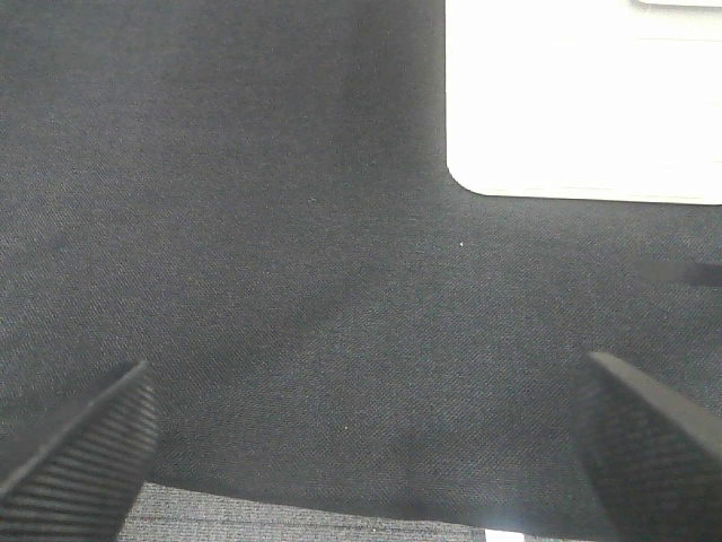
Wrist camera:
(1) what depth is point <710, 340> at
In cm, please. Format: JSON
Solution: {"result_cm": 25.9}
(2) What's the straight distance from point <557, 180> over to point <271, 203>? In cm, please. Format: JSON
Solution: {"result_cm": 15.4}
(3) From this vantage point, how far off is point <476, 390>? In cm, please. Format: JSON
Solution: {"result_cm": 25.1}
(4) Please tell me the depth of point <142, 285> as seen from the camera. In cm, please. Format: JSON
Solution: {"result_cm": 28.1}
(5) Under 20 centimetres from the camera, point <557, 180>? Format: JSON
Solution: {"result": false}
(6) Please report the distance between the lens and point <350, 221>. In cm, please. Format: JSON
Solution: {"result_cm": 29.4}
